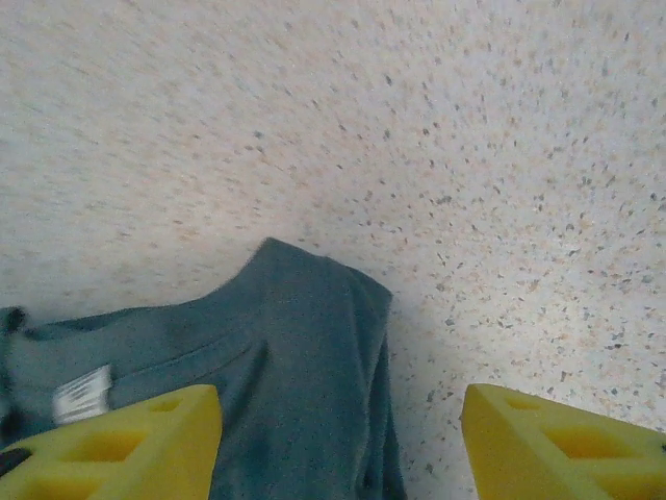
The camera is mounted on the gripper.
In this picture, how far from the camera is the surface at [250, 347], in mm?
about 155 millimetres
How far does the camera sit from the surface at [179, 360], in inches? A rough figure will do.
about 6 inches
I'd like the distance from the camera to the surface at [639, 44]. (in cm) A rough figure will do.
about 20 centimetres
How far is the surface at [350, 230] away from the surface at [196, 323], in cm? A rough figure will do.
about 9 centimetres
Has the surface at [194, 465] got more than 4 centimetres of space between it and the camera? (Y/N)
Y
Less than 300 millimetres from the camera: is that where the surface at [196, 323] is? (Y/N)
Y
